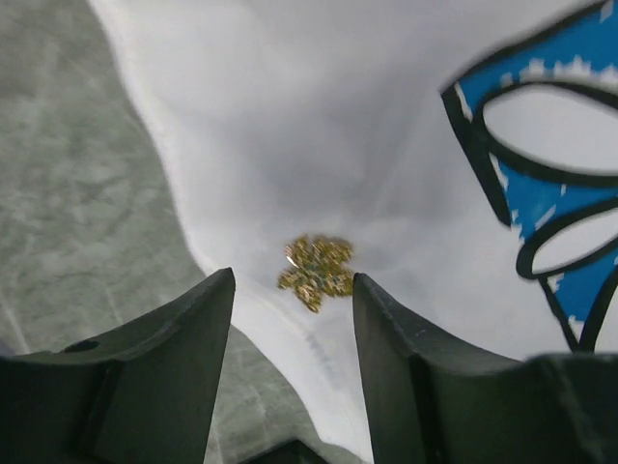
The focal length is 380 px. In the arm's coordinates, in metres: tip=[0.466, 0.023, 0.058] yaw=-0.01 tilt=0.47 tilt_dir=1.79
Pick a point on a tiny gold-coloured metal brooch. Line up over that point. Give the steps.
Tiny gold-coloured metal brooch: pixel (316, 275)
Where the gripper would land: (306, 234)
Gap right in the image ~ 0.004 m
Gap up in the image ~ -0.023 m
Image right, in the arm's axes = (cos(yaw), sin(yaw)) = (cos(-0.01), sin(-0.01)) = (1.000, -0.010)
Image up, in the arm's axes = (-sin(yaw), cos(yaw)) = (0.010, 1.000)
Move = gap right * image right + gap up * image up = 0.004 * (1.000, -0.010) + (-0.023) * (0.010, 1.000) = (0.004, -0.023) m
New position = tip + move = (0.466, 0.023) + (0.004, -0.023) = (0.470, 0.000) m
Length of the move = sqrt(0.004**2 + (-0.023)**2) = 0.023 m
Lined up before the move (within 0.02 m)? 0.023 >= 0.02, so no
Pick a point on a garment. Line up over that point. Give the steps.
Garment: pixel (299, 118)
Where the gripper would land: (306, 234)
Gap right in the image ~ -0.004 m
Gap up in the image ~ 0.057 m
Image right, in the arm's axes = (cos(yaw), sin(yaw)) = (cos(-0.01), sin(-0.01)) = (1.000, -0.010)
Image up, in the arm's axes = (-sin(yaw), cos(yaw)) = (0.010, 1.000)
Move = gap right * image right + gap up * image up = -0.004 * (1.000, -0.010) + 0.057 * (0.010, 1.000) = (-0.003, 0.057) m
New position = tip + move = (0.466, 0.023) + (-0.003, 0.057) = (0.463, 0.080) m
Length of the move = sqrt((-0.003)**2 + 0.057**2) = 0.057 m
Lined up before the move (within 0.02 m)? 0.057 >= 0.02, so no
